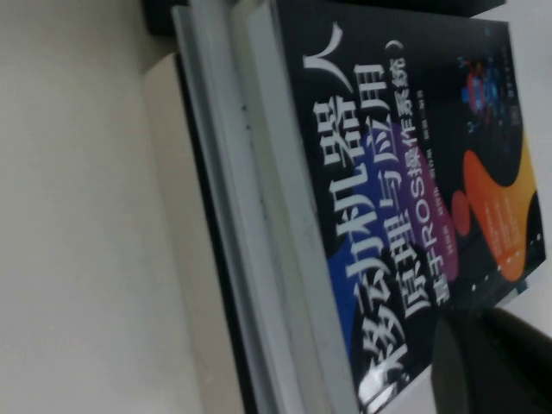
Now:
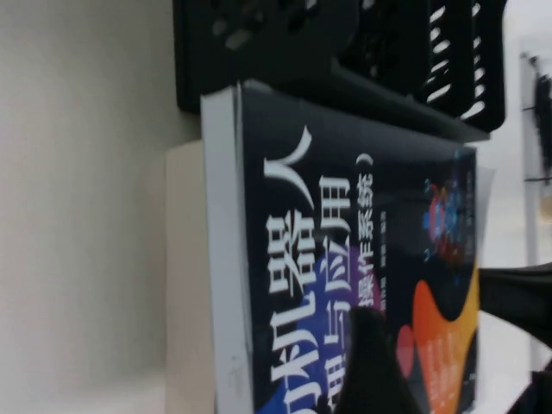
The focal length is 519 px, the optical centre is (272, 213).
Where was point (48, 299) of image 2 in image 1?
[56, 234]
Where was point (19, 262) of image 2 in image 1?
[19, 204]
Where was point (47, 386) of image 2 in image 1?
[72, 312]
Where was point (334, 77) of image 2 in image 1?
out of view
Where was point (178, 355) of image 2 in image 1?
[195, 271]
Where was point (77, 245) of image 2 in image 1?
[73, 182]
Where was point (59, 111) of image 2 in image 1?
[26, 58]
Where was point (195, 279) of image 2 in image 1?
[193, 197]
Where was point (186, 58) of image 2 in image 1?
out of view
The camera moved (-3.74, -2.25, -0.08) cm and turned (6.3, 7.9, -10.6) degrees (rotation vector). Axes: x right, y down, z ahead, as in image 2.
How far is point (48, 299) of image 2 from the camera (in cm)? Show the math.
Match in image 1: (56, 234)
Lens distortion: small
With the camera's turn undone = (56, 234) rotated by (-6.3, -7.9, 10.6) degrees = (-41, 245)
Disparity in x = -41 - 48 = -89 px
Pixels from centre = -41 - 272 = -313 px
Depth = (focal length · move right - pixels from centre · move ahead) / disparity = (519 · (-3.74) - (-313) · (-0.08)) / (-89) = (-1941.06 - 25.04) / (-89) = -1966.1 / (-89) = 22.1 cm
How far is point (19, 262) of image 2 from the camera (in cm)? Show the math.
Match in image 1: (19, 204)
Lens distortion: small
With the camera's turn undone = (19, 204) rotated by (-6.3, -7.9, 10.6) degrees = (-75, 205)
Disparity in x = -75 - 19 = -94 px
Pixels from centre = -75 - 272 = -347 px
Depth = (focal length · move right - pixels from centre · move ahead) / disparity = (519 · (-3.74) - (-347) · (-0.08)) / (-94) = (-1941.06 - 27.76) / (-94) = -1968.82 / (-94) = 20.9 cm
